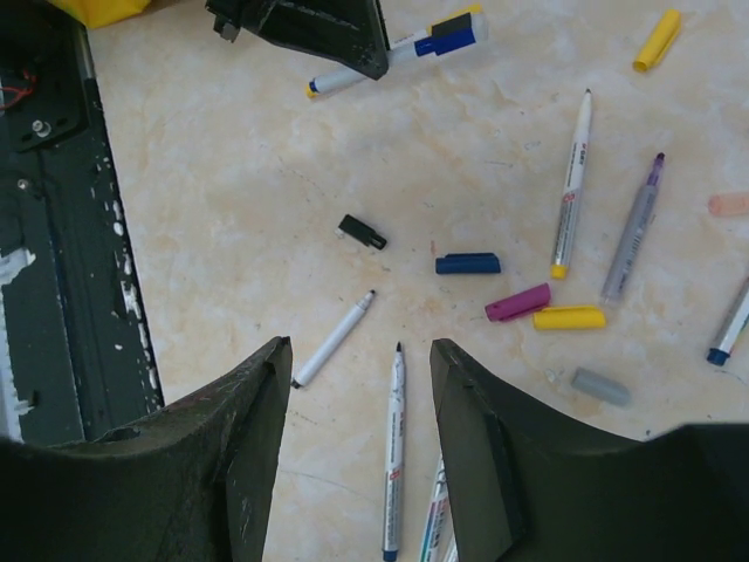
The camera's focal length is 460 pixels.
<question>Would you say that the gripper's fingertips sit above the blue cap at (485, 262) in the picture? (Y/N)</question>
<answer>N.</answer>
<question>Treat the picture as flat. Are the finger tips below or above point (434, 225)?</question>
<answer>Below.</answer>
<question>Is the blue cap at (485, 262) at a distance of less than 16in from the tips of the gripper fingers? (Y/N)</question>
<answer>Y</answer>
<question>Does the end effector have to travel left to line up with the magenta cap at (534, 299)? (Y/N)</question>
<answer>N</answer>
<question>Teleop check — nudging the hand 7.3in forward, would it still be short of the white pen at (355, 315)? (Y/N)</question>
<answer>N</answer>
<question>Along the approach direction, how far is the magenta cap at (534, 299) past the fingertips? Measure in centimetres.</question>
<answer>Approximately 10cm.</answer>
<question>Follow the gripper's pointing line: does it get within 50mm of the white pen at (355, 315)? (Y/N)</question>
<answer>N</answer>
